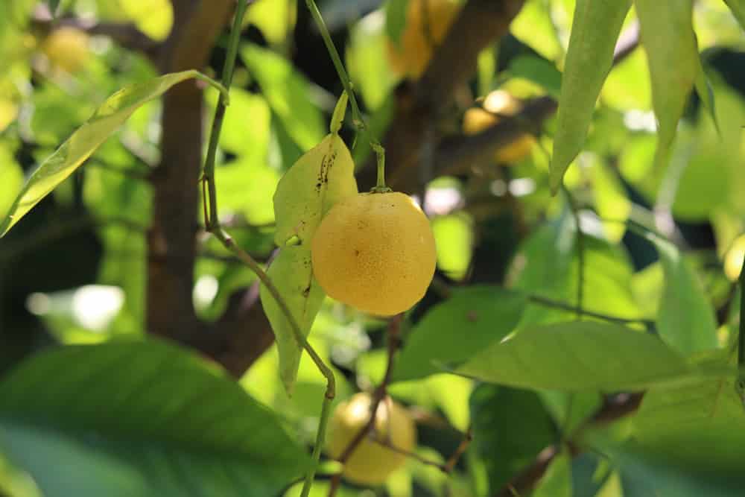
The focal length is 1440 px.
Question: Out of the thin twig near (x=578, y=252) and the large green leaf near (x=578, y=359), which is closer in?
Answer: It looks like the large green leaf is nearer.

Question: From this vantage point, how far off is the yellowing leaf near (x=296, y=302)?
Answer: Looks like 68.5 centimetres.

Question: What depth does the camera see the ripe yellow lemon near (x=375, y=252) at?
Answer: 65.4 centimetres from the camera.

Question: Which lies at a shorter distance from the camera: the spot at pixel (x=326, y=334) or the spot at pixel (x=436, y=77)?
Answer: The spot at pixel (x=436, y=77) is the nearer one.

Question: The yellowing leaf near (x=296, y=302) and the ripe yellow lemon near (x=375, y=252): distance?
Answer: approx 5.4 centimetres

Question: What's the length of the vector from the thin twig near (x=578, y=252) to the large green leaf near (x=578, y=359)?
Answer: I'd say 42.4 centimetres.

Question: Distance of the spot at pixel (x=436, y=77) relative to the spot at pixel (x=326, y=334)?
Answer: They're about 34.7 centimetres apart.

